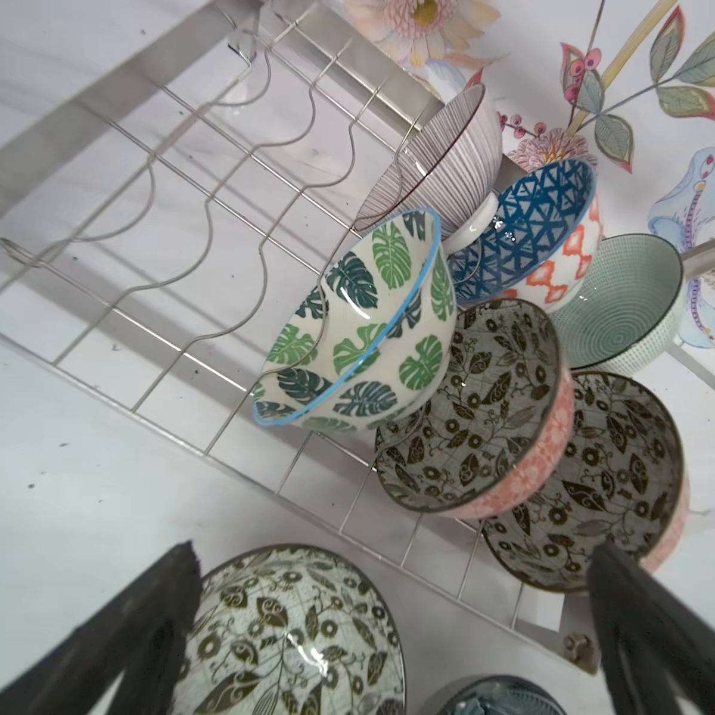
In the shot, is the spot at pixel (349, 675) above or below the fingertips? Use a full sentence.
In the shot, the spot at pixel (349, 675) is below the fingertips.
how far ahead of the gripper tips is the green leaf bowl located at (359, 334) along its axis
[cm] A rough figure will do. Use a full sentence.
The fingertips would come level with the green leaf bowl located at (359, 334) after a forward move of 16 centimeters.
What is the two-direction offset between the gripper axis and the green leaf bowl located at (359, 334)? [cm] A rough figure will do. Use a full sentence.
The in-plane displacement from the gripper axis to the green leaf bowl located at (359, 334) amounts to 2 centimeters left and 2 centimeters down.
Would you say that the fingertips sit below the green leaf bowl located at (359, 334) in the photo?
Yes.
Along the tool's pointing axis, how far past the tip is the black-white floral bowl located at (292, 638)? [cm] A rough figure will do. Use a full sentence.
The approach-axis offset between the TCP and the black-white floral bowl located at (292, 638) is 6 centimeters.
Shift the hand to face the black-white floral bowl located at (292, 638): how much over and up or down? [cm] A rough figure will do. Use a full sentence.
The sideways and vertical offset from the gripper's axis to the black-white floral bowl located at (292, 638) is 5 centimeters left and 14 centimeters down.
